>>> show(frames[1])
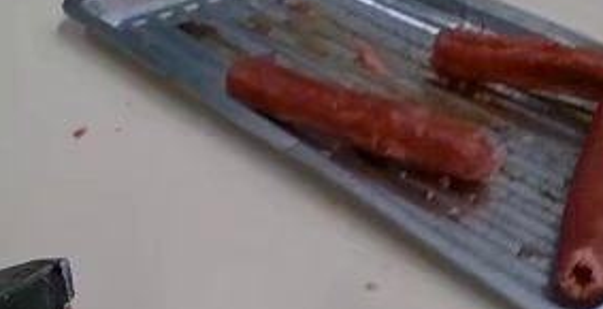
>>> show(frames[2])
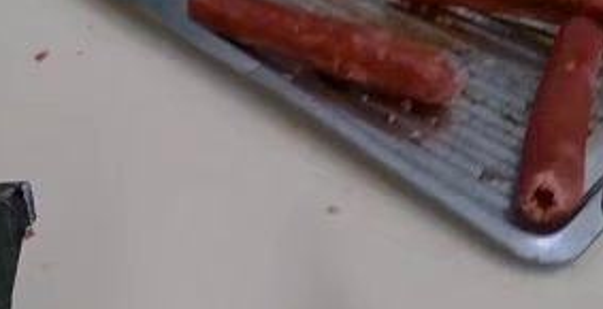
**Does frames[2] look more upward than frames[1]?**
no

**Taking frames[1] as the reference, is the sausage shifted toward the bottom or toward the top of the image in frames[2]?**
toward the top

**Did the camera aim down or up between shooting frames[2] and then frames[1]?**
up

